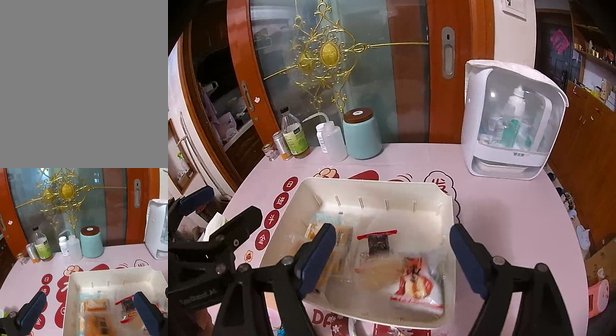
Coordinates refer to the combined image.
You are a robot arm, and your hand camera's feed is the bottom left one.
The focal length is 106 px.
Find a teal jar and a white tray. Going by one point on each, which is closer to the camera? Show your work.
Teal jar: at (91, 242), depth ≈ 46.8 cm
White tray: at (115, 270), depth ≈ 33.5 cm
Depths: 33.5 < 46.8
Closer: white tray
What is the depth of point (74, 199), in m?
0.442
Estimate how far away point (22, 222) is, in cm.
48.2
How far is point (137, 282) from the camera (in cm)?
37.8
